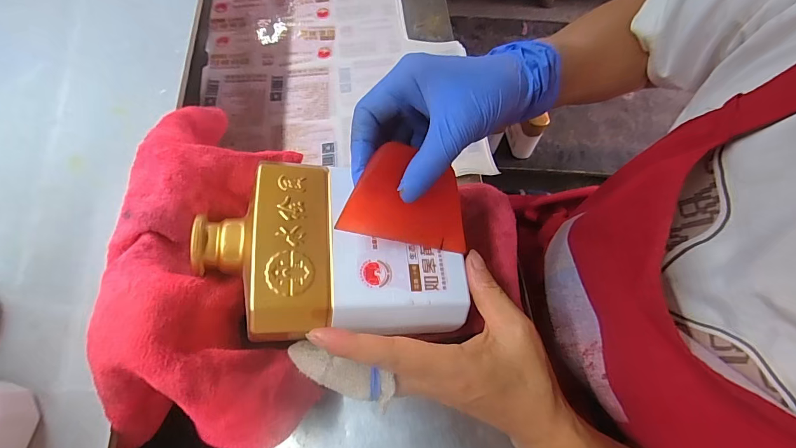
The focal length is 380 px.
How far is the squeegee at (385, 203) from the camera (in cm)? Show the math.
Edges: (335, 223), (466, 249)
Physical span ≈ 8.3 cm
Apparent span = √((466 − 335)² + (249 − 223)²) = 134 px
Depth = focal length × physical span ÷ apparent span = 380 × 8.3 ÷ 134 = 23.5 cm
